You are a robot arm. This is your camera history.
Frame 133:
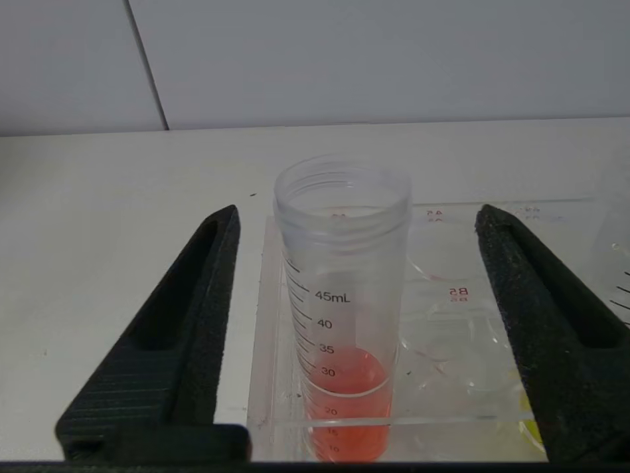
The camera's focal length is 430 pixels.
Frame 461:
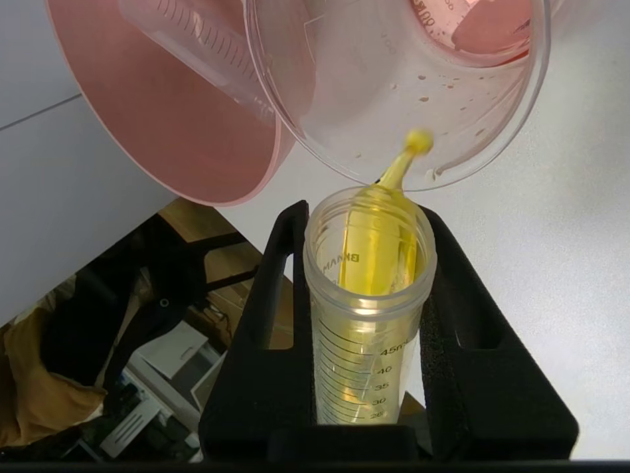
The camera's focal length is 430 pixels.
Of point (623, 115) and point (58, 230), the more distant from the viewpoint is point (58, 230).
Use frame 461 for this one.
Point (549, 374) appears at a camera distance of 28.3 cm.
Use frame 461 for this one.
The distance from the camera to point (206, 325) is 264.2 cm.
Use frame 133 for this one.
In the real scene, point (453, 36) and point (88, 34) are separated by 24.7 cm, point to point.
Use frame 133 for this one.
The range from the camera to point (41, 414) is 18.8 cm.
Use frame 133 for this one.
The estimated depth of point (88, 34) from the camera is 28.7 cm.
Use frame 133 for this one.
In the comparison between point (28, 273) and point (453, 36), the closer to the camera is point (28, 273).
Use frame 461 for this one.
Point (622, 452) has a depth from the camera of 28.5 cm.
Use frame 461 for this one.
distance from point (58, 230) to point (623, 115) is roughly 59.0 cm
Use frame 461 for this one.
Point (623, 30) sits 15.9 cm from the camera.
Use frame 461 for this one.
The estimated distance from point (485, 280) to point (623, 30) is 15.3 cm.
